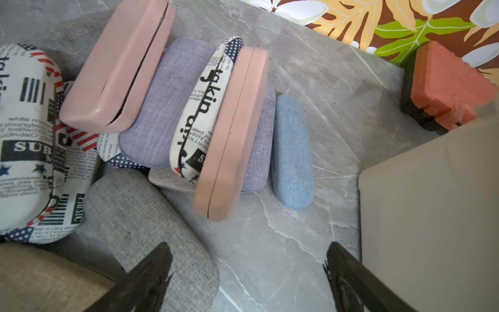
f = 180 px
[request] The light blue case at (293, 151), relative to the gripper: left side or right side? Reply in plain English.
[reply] Relative to the gripper, the light blue case at (293, 151) is on the right.
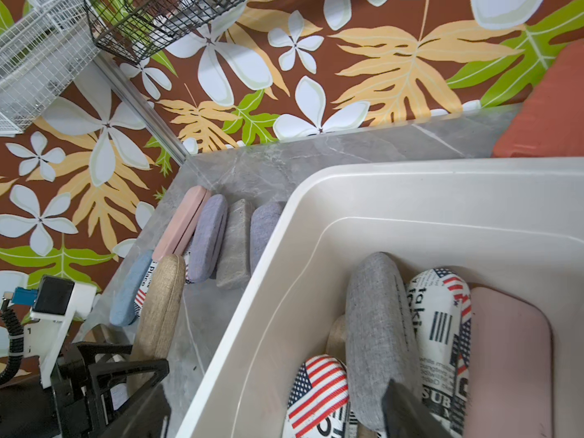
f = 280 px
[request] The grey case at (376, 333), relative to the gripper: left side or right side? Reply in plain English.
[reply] Relative to the gripper, the grey case at (376, 333) is on the right.
